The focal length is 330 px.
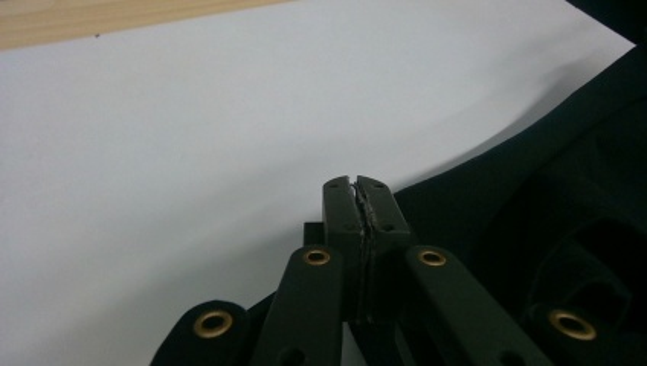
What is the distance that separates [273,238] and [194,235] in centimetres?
4.2

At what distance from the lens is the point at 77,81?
21.3 cm

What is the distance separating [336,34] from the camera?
30.7 cm

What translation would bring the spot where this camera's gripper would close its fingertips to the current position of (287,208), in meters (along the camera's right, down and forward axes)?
(-0.031, 0.007, 0.082)

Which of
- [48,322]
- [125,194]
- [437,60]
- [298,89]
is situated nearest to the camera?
[48,322]

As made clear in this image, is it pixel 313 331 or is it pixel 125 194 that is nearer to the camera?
pixel 313 331

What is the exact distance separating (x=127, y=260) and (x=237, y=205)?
6.0 centimetres

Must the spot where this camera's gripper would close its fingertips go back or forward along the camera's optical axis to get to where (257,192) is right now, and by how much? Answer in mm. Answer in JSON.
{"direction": "forward", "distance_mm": 83}

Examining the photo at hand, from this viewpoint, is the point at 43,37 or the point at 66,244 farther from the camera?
the point at 43,37

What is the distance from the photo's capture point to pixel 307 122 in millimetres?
237

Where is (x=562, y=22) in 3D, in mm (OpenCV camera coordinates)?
(321, -217, 441)

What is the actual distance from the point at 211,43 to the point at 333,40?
0.352ft

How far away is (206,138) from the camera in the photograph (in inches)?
8.31

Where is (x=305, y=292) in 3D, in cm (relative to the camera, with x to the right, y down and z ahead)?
(-0.3, 2.1, 6.4)

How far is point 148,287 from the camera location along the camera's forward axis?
15.6 cm

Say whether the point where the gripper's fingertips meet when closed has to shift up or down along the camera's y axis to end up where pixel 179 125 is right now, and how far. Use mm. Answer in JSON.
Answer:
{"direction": "up", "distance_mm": 44}

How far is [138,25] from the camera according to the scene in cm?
28.7

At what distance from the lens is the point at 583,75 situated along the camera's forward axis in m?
0.369

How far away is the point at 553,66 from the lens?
0.367 metres

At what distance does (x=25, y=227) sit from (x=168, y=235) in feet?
0.214

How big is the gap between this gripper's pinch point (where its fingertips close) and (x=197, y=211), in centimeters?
10.5

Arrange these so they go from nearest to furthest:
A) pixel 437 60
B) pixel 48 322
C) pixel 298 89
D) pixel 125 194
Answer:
pixel 48 322
pixel 125 194
pixel 298 89
pixel 437 60

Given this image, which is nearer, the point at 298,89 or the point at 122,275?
the point at 122,275

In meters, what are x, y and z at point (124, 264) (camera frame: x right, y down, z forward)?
(-0.097, 0.039, 0.159)

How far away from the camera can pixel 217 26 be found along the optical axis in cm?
27.5

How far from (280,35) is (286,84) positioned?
6.3 cm
